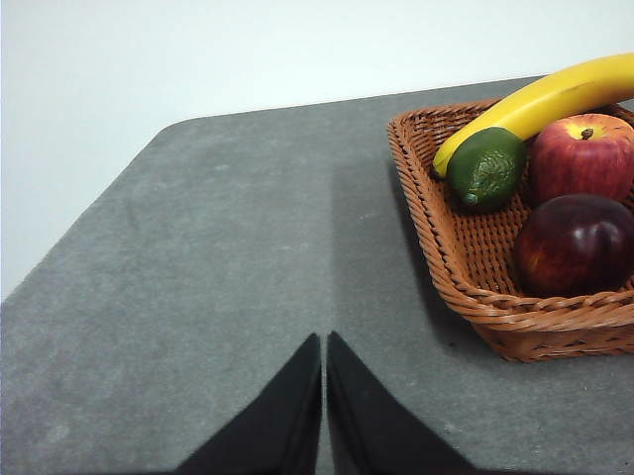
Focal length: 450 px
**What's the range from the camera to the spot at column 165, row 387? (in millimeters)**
The depth is 267 mm.

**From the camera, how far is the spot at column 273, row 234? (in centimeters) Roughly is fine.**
That's 39 cm.

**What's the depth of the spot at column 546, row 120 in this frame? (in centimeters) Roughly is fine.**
Looks like 38 cm.

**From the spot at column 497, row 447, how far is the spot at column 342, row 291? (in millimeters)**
~141 mm

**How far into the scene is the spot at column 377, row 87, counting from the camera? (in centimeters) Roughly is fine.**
It's 68 cm away.

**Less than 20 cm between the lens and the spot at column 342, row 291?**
No

